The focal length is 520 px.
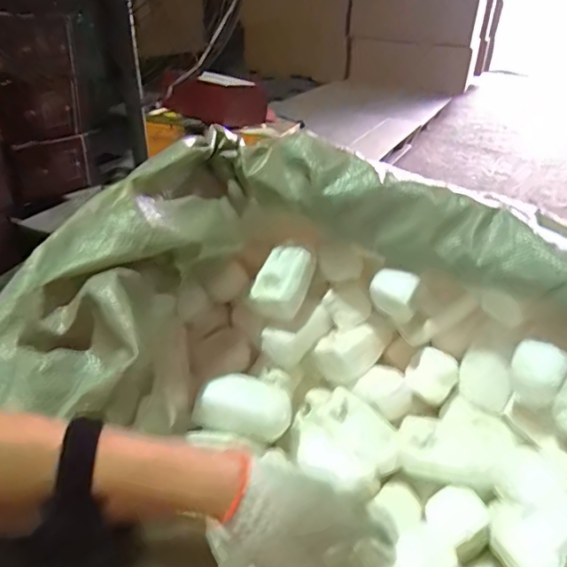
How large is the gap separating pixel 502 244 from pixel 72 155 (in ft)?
5.811

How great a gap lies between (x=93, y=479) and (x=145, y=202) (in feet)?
0.936

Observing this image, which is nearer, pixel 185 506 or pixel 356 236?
pixel 185 506

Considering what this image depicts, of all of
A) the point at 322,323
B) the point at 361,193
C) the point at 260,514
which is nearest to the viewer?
the point at 260,514

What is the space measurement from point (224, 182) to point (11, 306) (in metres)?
0.267

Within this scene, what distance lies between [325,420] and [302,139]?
0.349 metres

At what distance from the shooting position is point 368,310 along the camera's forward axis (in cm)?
68.4

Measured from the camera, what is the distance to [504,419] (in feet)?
1.987

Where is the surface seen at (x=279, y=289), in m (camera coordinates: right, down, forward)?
(-0.005, 0.007, 0.627)

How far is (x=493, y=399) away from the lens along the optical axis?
0.613m

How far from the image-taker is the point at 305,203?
60.9 centimetres

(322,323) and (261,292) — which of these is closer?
(261,292)

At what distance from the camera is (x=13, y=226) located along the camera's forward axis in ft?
5.425

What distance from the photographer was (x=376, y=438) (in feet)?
2.047

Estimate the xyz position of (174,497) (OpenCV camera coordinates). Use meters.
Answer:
(-0.070, 0.138, 0.334)

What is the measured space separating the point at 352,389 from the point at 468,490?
0.177 meters

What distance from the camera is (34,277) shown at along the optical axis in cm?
51.5

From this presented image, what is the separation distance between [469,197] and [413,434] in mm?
281

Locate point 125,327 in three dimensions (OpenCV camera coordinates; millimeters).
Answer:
(-137, 38, 448)

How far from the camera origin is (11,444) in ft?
1.035

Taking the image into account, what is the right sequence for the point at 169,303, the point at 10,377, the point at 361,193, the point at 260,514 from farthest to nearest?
the point at 361,193 → the point at 169,303 → the point at 10,377 → the point at 260,514

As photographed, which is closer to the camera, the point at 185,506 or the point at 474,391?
the point at 185,506

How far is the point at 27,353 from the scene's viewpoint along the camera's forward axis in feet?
1.557
